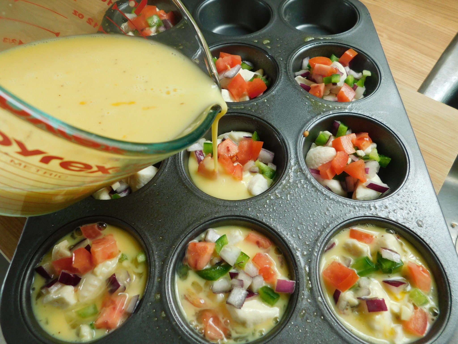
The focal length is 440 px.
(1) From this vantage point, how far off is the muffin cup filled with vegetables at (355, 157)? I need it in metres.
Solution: 0.29 metres from the camera.
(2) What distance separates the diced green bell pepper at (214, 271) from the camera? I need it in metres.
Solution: About 0.23 metres.
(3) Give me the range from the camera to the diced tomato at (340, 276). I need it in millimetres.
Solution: 231 millimetres.
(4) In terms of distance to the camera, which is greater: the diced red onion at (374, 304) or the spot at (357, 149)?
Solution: The spot at (357, 149), it's more distant.
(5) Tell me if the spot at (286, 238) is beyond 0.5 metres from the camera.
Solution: No.
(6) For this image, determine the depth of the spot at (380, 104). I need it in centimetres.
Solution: Looks like 30 centimetres.
